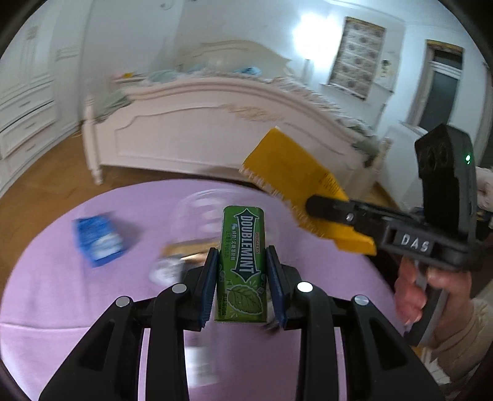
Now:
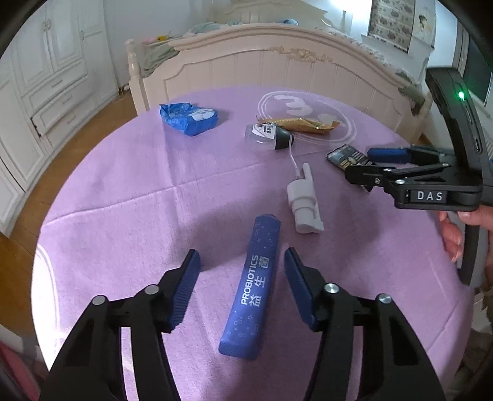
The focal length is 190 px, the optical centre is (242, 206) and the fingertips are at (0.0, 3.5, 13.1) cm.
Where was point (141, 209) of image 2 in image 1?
[67, 342]
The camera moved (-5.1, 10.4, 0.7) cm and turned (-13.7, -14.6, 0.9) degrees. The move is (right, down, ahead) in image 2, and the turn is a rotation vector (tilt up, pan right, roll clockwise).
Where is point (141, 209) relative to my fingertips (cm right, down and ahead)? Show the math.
In image 1: (67, 342)
Lens distortion: too large to triangulate
Depth by eye ≈ 14.7 cm
Right of the camera ≈ -8.6 cm
Down from the camera ≈ 0.2 cm
Offset = (right, down, depth) - fingertips = (-8.6, 0.2, 14.7) - (0.0, 3.5, 13.1) = (-8.6, -3.3, 1.6) cm
Between the fingers? no
